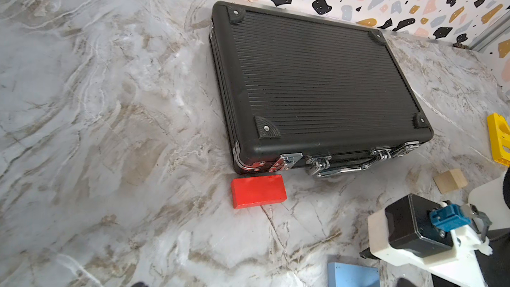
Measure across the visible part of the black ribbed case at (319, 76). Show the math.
Real span: about 21.8 cm
Endpoints: (308, 16), (337, 174)
Span in pixels = sqrt((337 - 308)^2 + (174 - 16)^2) = 161 px
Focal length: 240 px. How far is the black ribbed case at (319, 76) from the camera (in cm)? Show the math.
Distance = focal length * real span / span in pixels = 240 * 21.8 / 161 = 32.5 cm
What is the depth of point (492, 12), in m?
0.651
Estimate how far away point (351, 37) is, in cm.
38.2
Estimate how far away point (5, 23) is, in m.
0.263
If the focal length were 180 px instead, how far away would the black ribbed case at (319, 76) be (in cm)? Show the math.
Distance = focal length * real span / span in pixels = 180 * 21.8 / 161 = 24.4 cm
